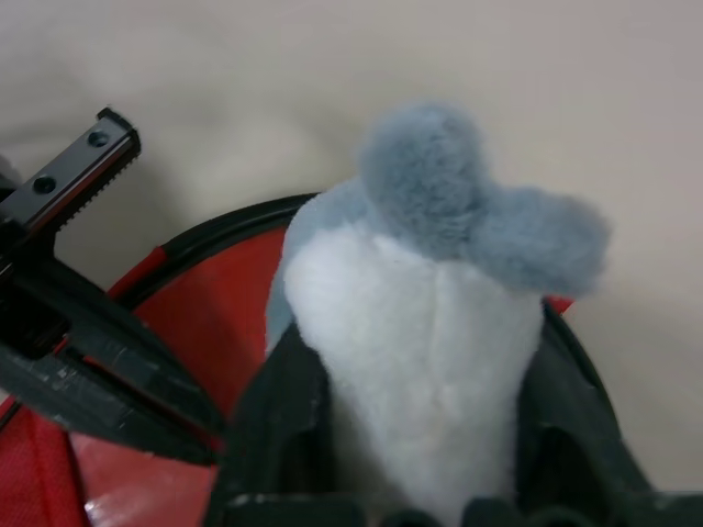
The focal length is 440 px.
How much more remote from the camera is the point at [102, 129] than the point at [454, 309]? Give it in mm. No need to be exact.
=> ~63 mm
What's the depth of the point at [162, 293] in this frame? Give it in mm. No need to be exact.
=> ~161 mm
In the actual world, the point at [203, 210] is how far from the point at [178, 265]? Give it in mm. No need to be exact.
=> ~27 mm
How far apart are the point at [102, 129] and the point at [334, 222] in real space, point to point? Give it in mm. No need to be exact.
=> ~92 mm
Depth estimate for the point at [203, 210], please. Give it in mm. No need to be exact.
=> ~178 mm
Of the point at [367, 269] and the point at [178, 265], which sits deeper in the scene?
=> The point at [178, 265]
